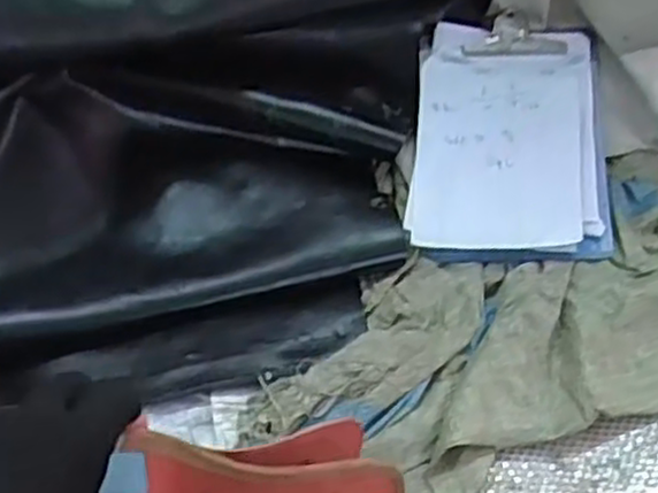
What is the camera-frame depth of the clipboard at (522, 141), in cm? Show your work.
Opposite edges: (506, 24), (505, 261)
Real size across the line of sight ≈ 19.3 cm
Size in pixels = √((506 − 505)² + (261 − 24)²) = 237 px
Focal length ≈ 860 px
Depth = focal length × real size ÷ size in pixels = 860 × 19.3 ÷ 237 = 70.0 cm
